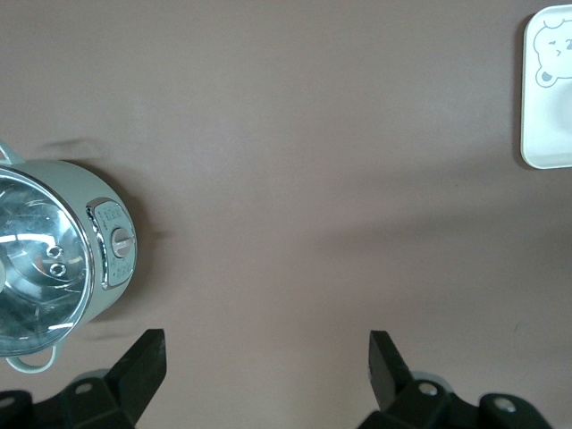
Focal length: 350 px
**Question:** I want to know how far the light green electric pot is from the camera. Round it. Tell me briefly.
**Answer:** 0.50 m.

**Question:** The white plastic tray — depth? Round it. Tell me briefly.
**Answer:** Looks like 0.51 m.

